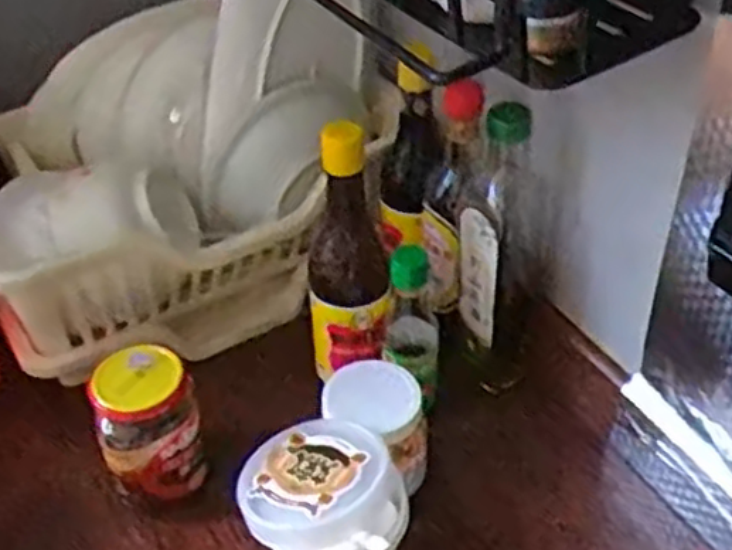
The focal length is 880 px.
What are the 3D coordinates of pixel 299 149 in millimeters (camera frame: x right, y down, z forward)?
(-61, -114, 798)

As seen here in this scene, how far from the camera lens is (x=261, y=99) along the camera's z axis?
2.520 feet

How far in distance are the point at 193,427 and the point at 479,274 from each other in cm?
25.7

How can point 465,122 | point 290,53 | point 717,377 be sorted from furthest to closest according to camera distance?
point 290,53
point 465,122
point 717,377

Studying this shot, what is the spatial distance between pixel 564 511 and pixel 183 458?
30.4cm

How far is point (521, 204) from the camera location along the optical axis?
686mm

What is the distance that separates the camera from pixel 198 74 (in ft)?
2.379

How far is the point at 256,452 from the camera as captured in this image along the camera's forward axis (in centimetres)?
62.0

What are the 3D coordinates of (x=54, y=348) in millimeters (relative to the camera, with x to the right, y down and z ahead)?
(-272, 64, 768)

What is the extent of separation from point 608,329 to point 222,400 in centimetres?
37.5

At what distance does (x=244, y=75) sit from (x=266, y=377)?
29.6 centimetres

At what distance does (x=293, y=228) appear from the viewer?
2.624ft

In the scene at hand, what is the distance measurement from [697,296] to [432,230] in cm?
22.9

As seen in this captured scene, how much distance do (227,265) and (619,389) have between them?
1.135ft

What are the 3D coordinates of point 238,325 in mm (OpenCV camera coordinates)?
(-122, 48, 840)

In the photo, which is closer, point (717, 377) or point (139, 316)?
point (717, 377)

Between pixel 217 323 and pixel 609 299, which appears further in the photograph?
pixel 217 323

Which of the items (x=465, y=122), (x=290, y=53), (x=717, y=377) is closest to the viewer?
(x=717, y=377)

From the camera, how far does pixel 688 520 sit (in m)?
0.678

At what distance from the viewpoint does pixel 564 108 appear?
65.0 centimetres

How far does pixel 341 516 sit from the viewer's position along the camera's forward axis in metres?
0.554

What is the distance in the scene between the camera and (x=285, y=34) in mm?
751

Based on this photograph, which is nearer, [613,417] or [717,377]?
[717,377]
